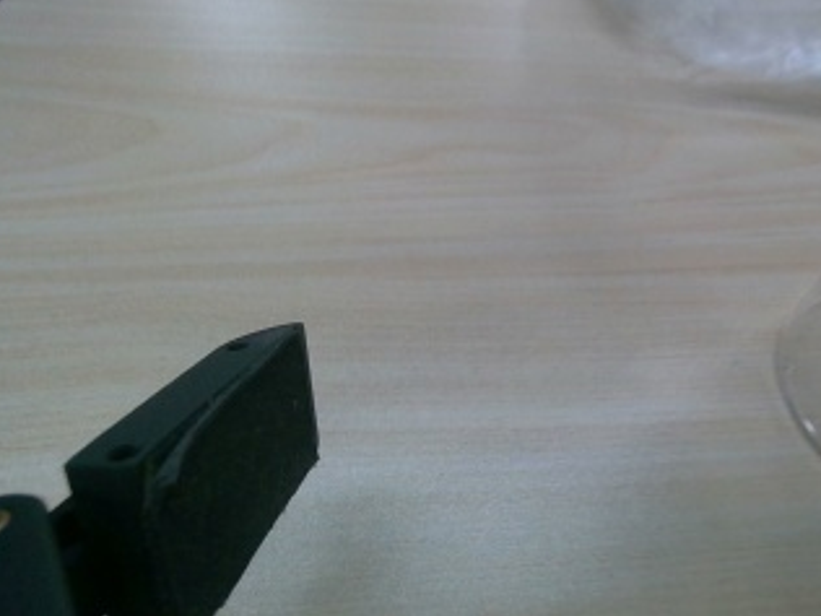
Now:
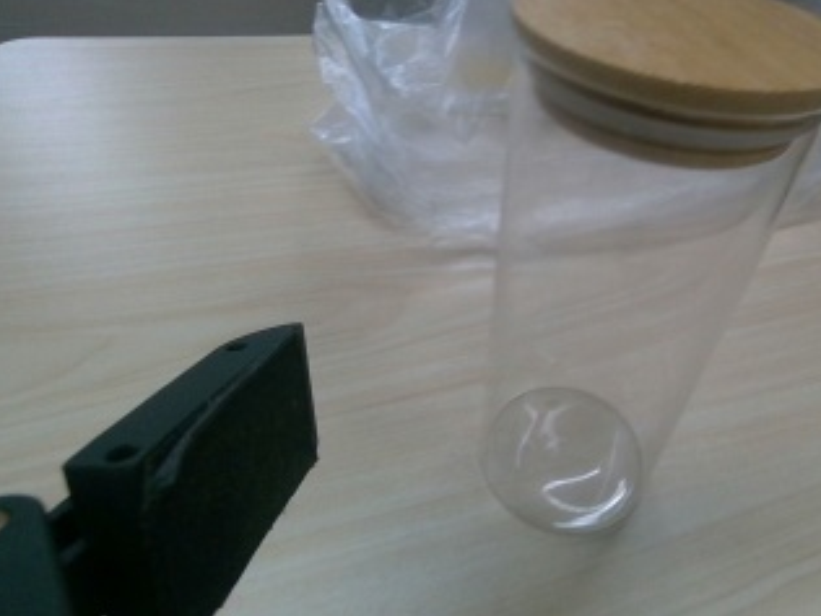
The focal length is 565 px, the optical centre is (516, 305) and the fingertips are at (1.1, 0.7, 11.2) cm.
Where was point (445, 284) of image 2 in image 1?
[714, 131]
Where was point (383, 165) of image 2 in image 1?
out of view
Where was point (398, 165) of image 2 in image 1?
out of view
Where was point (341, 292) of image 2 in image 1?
[577, 118]
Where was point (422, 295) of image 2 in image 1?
[684, 140]
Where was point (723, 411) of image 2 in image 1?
out of view
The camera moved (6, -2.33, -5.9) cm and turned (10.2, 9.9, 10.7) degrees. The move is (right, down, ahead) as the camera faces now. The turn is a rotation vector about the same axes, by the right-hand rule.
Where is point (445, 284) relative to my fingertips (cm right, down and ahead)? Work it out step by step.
In image 1: (714, 131)
Lens distortion: small
Without the rotation = (714, 131) rotated by (-10.2, -9.9, -10.7) degrees = (581, 219)
Shift in x = 581 - 445 = 136 px
Pixels from centre = 581 - 516 = 65 px
Depth = (focal length * move right - pixels from centre * move ahead) / shift = (565 * 6 - 65 * (-5.9)) / 136 = (3390 - (-383.5)) / 136 = 3773.5 / 136 = 27.7 cm
Right of the camera = (x - centre x) * depth / focal length = (445 - 516) * 27.7 / 565 = -3.5 cm
Down from the camera = (y - centre y) * depth / focal length = (284 - 305) * 27.7 / 565 = -1.0 cm
Offset = (right, down, depth) - fingertips = (-3.5, -1.0, 27.7) - (1.1, 0.7, 11.2) = (-4.6, -1.7, 16.5) cm
Would closing now pinch that exact spot? no
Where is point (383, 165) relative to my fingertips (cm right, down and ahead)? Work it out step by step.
In image 1: out of view, so can't triangulate
Depth: about 28.6 cm
Right of the camera = (x - centre x) * depth / focal length = (383 - 516) * 28.6 / 565 = -6.7 cm
Down from the camera = (y - centre y) * depth / focal length = (165 - 305) * 28.6 / 565 = -7.1 cm
Offset = (right, down, depth) - fingertips = (-6.7, -7.1, 28.6) - (1.1, 0.7, 11.2) = (-7.8, -7.8, 17.4) cm
Would closing now pinch that exact spot? no
